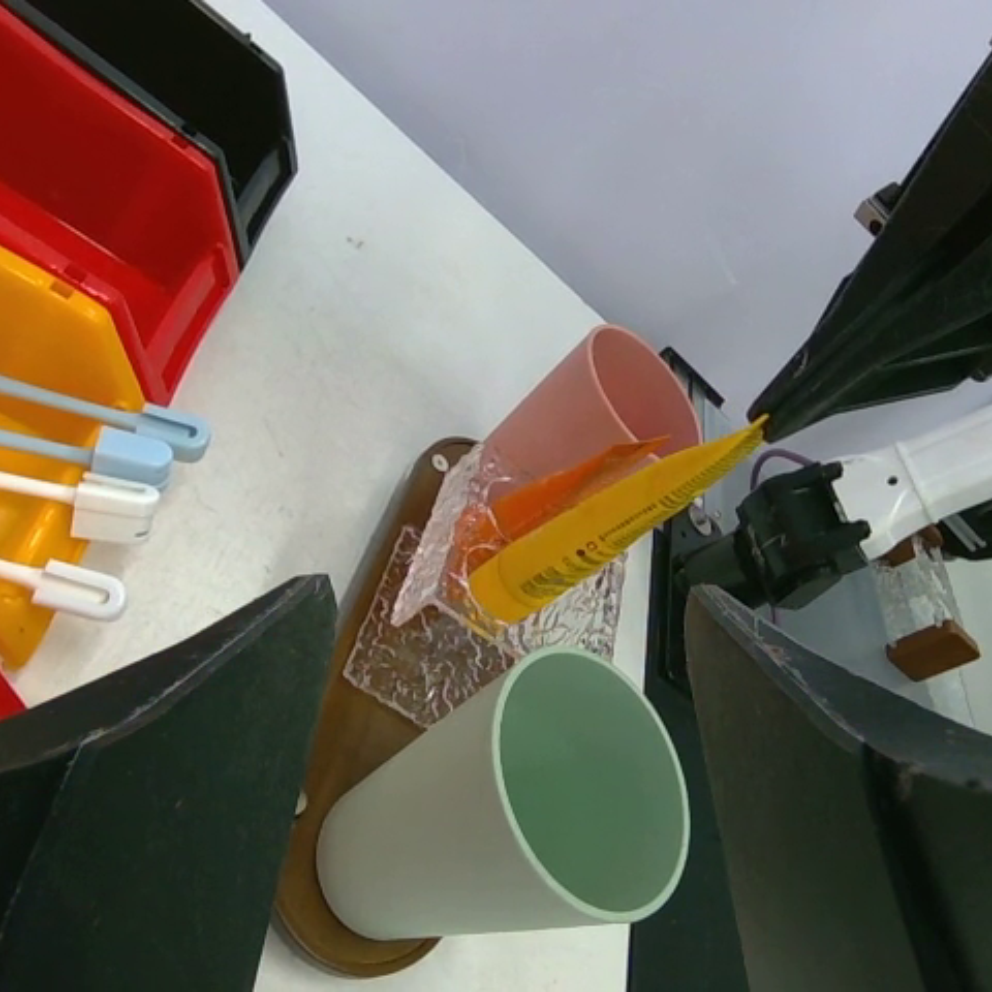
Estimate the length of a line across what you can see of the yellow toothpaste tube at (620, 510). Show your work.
Real size ≈ 2.1 cm
Endpoints: (606, 488), (638, 536)
Size in pixels = √((638 − 606)² + (536 − 488)²) = 58 px
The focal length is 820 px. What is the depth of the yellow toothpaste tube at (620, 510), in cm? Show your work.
Distance = focal length × real size ÷ size in pixels = 820 × 2.1 ÷ 58 = 29.7 cm
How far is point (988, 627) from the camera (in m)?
2.553
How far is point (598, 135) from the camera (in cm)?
72.2
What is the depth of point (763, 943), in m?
0.099
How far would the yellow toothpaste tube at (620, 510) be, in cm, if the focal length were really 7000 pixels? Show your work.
Distance = focal length × real size ÷ size in pixels = 7000 × 2.1 ÷ 58 = 253.4 cm
